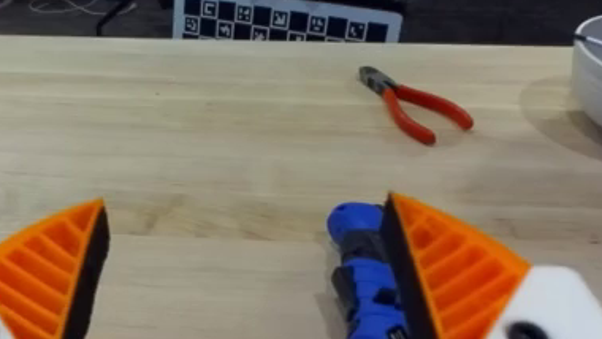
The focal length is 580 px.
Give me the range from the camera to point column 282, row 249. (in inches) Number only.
15.6
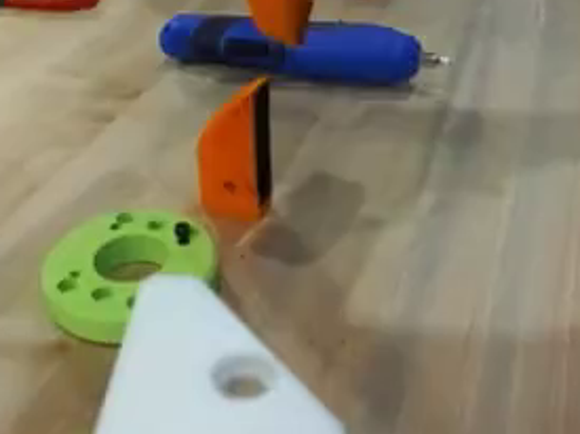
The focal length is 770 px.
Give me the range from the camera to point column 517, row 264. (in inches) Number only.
16.9
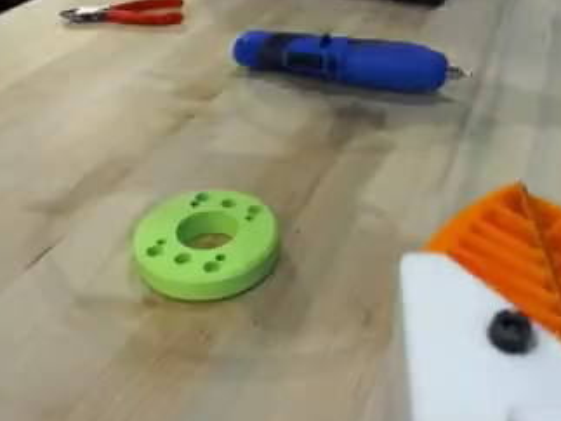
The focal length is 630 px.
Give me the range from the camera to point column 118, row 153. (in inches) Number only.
20.4
